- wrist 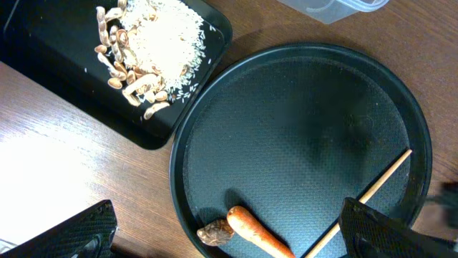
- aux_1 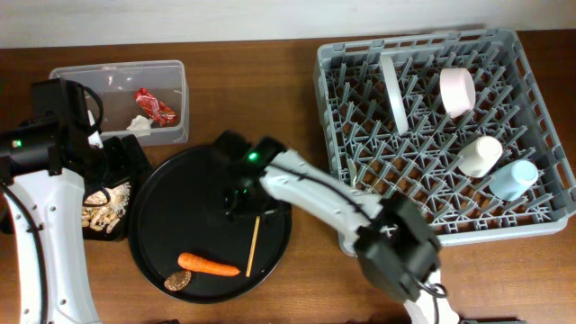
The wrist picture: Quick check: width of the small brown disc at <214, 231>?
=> Around 4.6 centimeters
